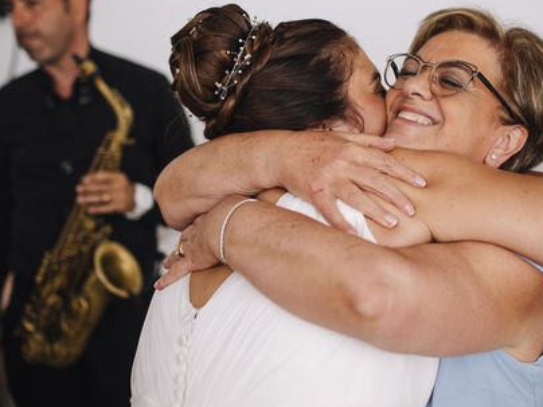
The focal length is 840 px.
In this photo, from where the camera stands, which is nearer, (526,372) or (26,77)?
(526,372)

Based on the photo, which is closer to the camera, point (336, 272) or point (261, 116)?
point (336, 272)

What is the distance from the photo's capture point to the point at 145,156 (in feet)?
8.93

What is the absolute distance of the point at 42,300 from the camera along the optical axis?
9.10 feet

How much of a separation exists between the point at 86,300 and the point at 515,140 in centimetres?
172

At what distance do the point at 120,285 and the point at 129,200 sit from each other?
0.96 ft

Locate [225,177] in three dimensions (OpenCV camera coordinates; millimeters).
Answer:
(-71, -40, 1300)

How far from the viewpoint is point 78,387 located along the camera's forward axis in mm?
2744

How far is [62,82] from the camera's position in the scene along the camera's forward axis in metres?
2.81

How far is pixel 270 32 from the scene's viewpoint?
51.0 inches

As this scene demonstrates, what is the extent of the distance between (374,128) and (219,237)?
364mm

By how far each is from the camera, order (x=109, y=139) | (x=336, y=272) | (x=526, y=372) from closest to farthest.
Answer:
(x=336, y=272), (x=526, y=372), (x=109, y=139)

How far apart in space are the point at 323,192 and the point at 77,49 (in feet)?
6.26

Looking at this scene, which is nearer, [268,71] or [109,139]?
[268,71]

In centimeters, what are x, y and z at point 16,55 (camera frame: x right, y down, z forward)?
(-142, -83, 475)

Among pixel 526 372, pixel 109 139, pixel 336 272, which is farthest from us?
pixel 109 139

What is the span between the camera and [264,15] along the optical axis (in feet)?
15.5

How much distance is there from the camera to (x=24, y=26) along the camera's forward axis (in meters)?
2.83

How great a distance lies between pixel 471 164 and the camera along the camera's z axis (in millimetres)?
1212

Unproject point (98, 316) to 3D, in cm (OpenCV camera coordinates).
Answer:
(-55, 36, 272)

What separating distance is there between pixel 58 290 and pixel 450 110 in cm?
173

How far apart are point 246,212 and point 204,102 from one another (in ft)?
0.75

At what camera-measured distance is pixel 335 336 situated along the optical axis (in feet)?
3.66
